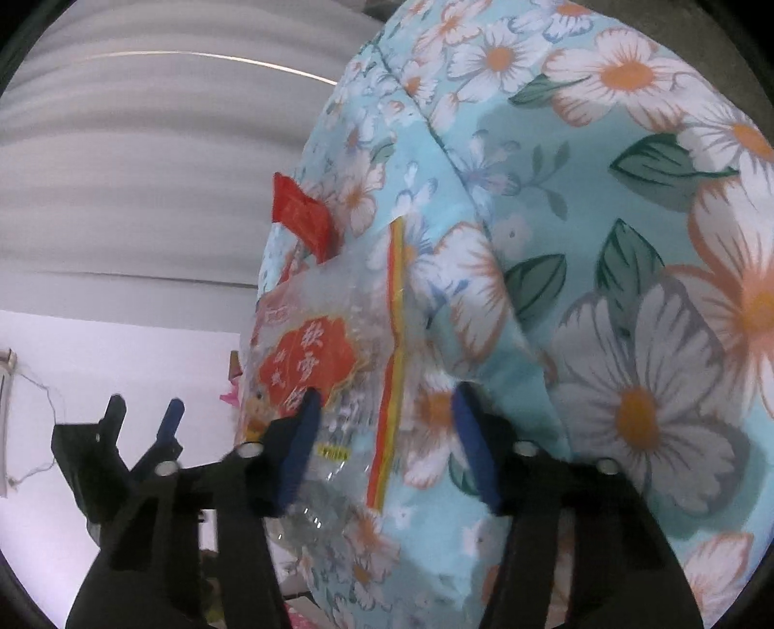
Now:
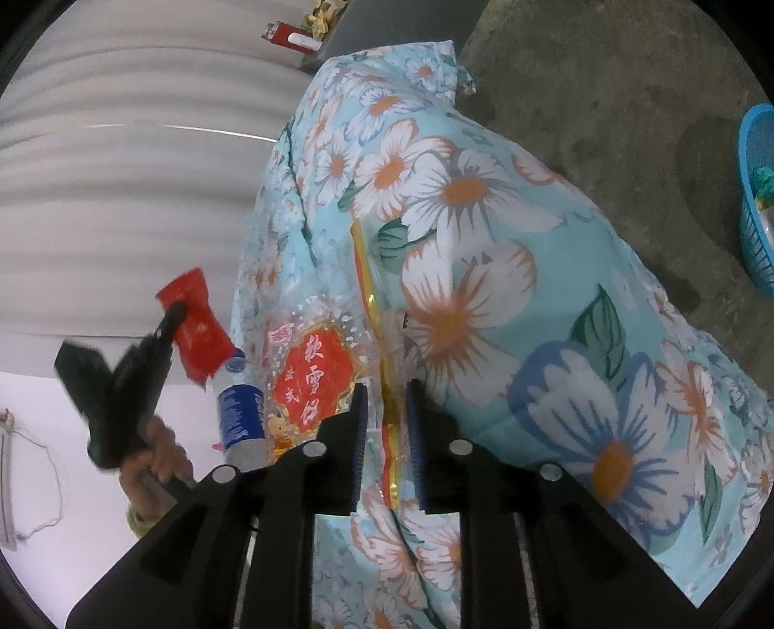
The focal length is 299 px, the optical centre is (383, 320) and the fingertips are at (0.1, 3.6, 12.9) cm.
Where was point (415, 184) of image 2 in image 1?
[691, 101]
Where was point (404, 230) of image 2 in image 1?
[682, 153]
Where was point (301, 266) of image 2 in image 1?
[432, 177]
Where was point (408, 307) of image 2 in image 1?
[704, 266]
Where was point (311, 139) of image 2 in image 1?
[431, 37]
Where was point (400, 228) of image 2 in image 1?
[675, 149]
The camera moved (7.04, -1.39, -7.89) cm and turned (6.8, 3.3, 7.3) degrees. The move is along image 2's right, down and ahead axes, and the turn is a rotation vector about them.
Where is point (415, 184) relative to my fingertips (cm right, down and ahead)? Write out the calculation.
Match in image 1: (691, 101)
Lens distortion: too large to triangulate
Depth by eye ≈ 12.4 cm
Right of the camera ≈ 1.4 cm
Down from the camera ≈ -6.1 cm
From the fingertips = (right, down, depth) − fingertips = (1.4, -6.1, 12.4) − (0.1, 3.6, 12.9) = (1.3, -9.7, -0.5) cm
Between the fingers? no
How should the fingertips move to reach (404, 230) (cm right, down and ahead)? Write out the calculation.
Match in image 1: (682, 153)
Lens distortion: too large to triangulate
Depth by eye ≈ 12.9 cm
Right of the camera = (x − centre x) × depth ÷ focal length = (404 − 383) × 12.9 ÷ 299 = 0.9 cm
Down from the camera = (y − centre y) × depth ÷ focal length = (230 − 320) × 12.9 ÷ 299 = -3.9 cm
From the fingertips = (right, down, depth) − fingertips = (0.9, -3.9, 12.9) − (0.1, 3.6, 12.9) = (0.8, -7.5, 0.0) cm
Between the fingers? no
